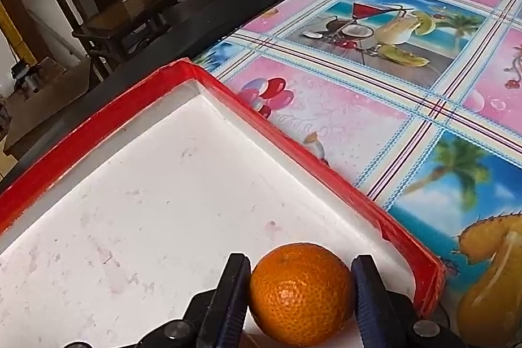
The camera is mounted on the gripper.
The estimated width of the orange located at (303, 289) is 3.4 cm.
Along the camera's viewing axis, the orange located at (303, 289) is 10.2 cm out.
